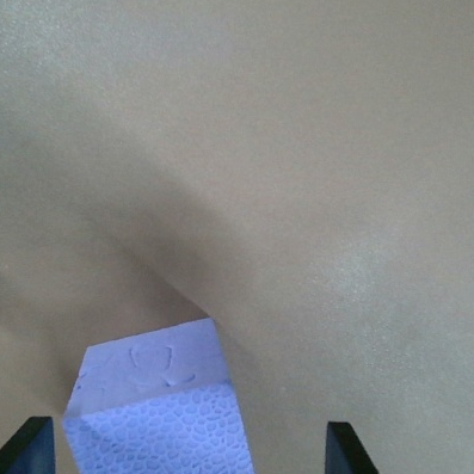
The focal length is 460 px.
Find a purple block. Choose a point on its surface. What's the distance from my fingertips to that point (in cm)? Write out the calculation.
Where the fingertips would meet: at (190, 443), depth ≈ 16.4 cm
Purple block: at (153, 424), depth ≈ 15.8 cm
Forward = object depth - fingertip depth = 15.8 - 16.4 = -0.6 cm
Right of the fingertips ≈ -1.2 cm
Down from the fingertips ≈ -0.9 cm
Straight-line distance = √(forward² + right² + down²) = √((-0.6)² + (-1.2)² + (-0.9)²) = 1.6 cm
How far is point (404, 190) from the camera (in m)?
0.211
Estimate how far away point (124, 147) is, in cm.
19.4
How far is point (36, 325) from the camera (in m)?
0.209
